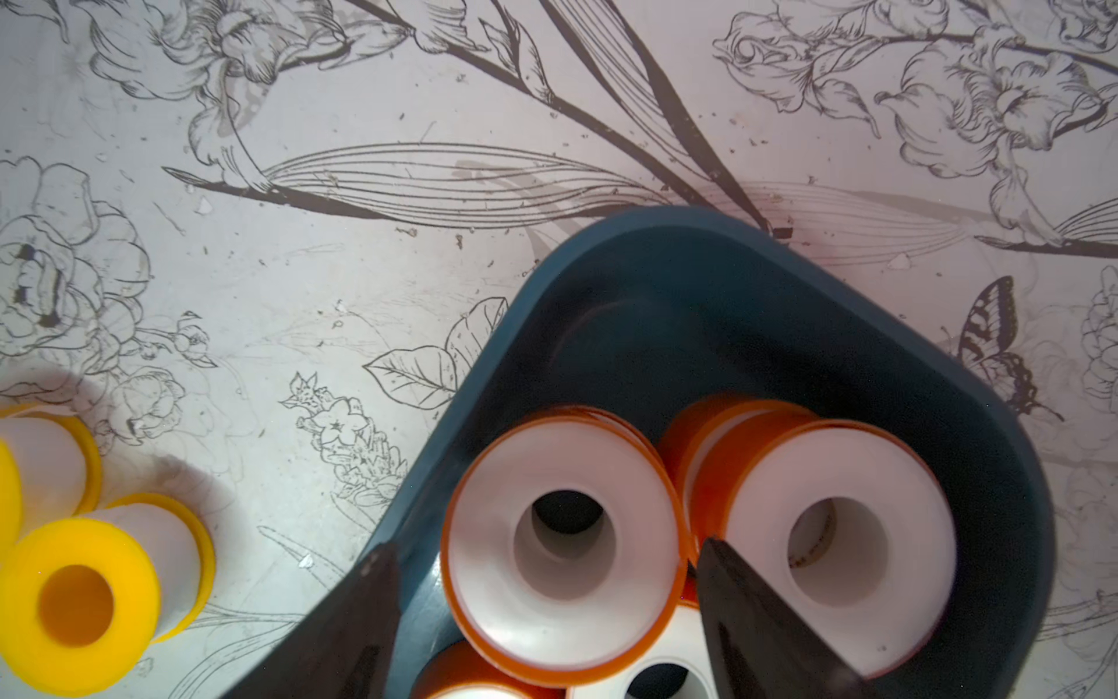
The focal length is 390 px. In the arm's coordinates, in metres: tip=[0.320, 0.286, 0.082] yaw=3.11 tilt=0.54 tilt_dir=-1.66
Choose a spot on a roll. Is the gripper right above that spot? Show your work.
Roll: pixel (561, 603)
Where the gripper would land: (546, 485)
Error right in the picture ≈ 0.004 m
Error up in the picture ≈ -0.019 m
Picture right, in the arm's axes = (cos(yaw), sin(yaw)) = (cos(3.11), sin(3.11)) = (-1.000, 0.032)
Picture up, in the arm's axes = (-sin(yaw), cos(yaw)) = (-0.032, -1.000)
Move = error right · picture right + error up · picture up = 0.004 · (-1.000, 0.032) + (-0.019) · (-0.032, -1.000) = (-0.003, 0.019) m
New position = tip + move = (0.320, 0.286) + (-0.003, 0.019) = (0.317, 0.305) m
Length of the move = √((-0.003)² + 0.019²) = 0.019 m
Lined up (within 0.02 m)? 0.019 < 0.02, so yes
